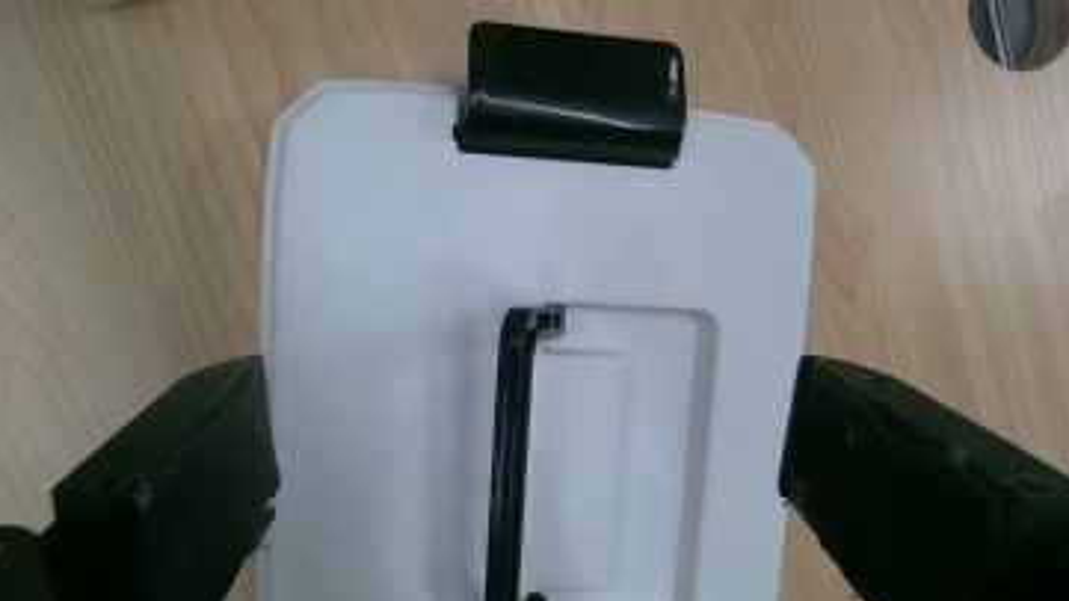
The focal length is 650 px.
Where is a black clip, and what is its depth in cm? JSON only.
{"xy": [575, 96], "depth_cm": 18.4}
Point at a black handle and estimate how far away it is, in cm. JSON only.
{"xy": [531, 324], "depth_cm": 16.4}
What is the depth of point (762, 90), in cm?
23.1
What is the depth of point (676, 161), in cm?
20.0
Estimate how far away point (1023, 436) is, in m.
0.263
